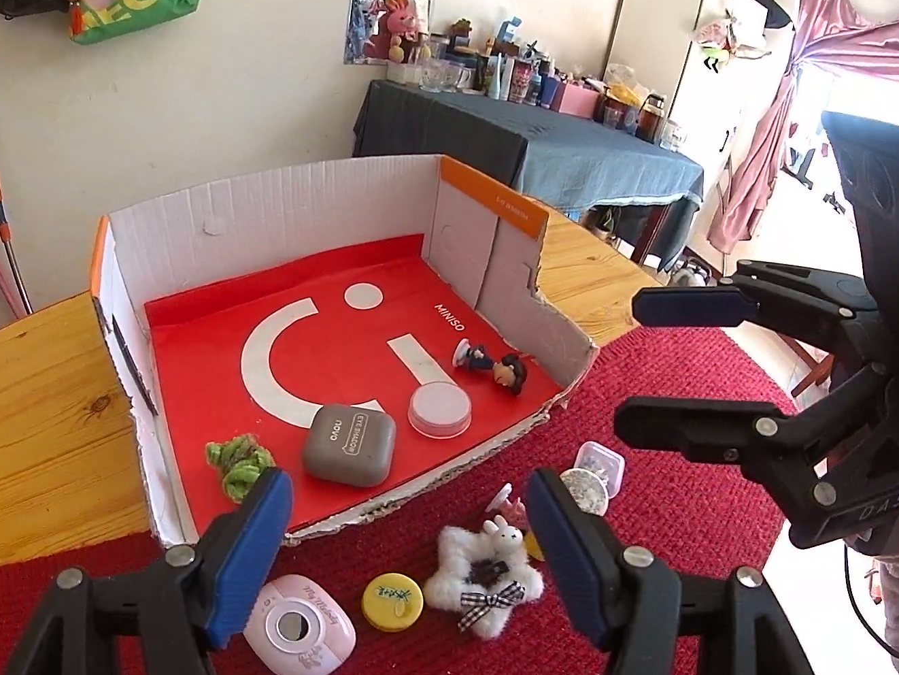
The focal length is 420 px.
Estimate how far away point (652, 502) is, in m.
0.244
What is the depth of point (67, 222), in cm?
85.8
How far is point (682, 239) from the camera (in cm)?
150.0
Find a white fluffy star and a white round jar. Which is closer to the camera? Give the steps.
White fluffy star: pixel (485, 577), depth ≈ 19.3 cm
White round jar: pixel (438, 409), depth ≈ 26.1 cm
Comparison: 19.3 < 26.1
Closer to the camera: white fluffy star
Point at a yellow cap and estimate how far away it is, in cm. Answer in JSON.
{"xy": [394, 600], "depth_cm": 17.9}
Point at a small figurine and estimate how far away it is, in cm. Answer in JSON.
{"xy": [498, 369], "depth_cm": 28.3}
